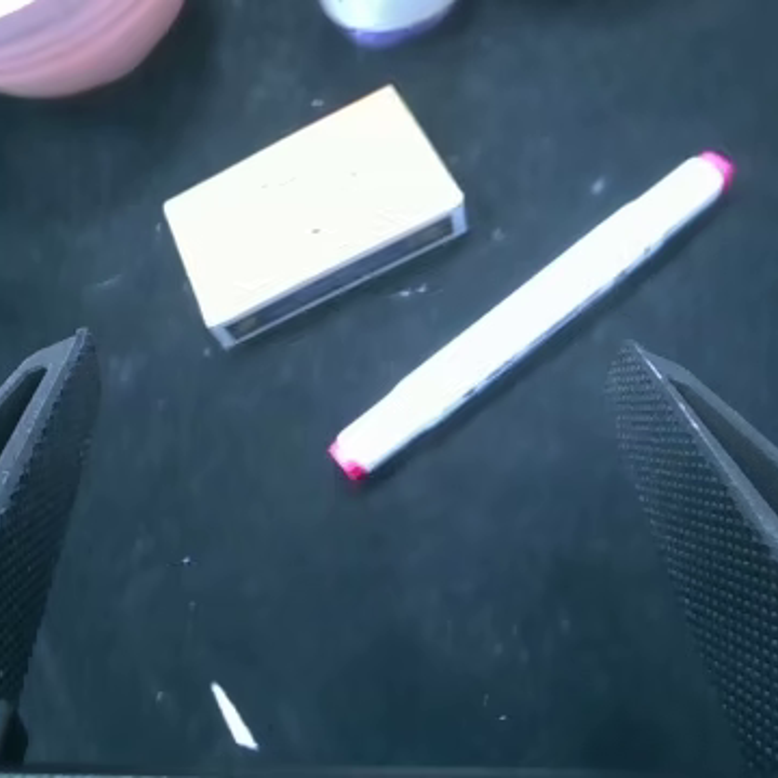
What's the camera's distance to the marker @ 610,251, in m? 0.213m
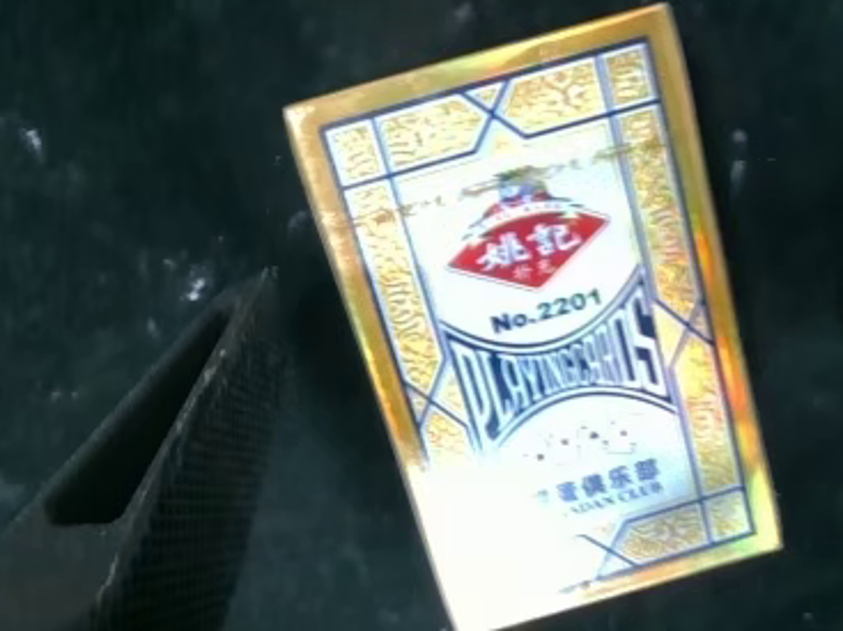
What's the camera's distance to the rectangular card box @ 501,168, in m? 0.115m
